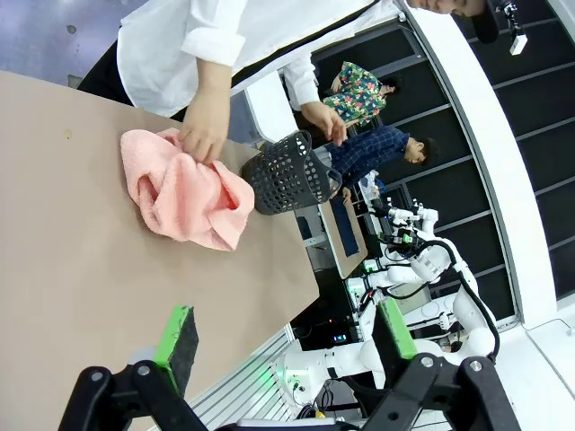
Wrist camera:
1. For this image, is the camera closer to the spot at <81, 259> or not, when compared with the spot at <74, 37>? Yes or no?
yes
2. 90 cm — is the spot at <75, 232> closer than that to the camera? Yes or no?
yes
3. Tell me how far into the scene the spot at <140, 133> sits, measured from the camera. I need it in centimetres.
55.6
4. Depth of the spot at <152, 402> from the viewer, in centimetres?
8.7
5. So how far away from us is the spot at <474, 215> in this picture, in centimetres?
434.0
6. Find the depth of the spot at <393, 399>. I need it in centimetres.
9.1
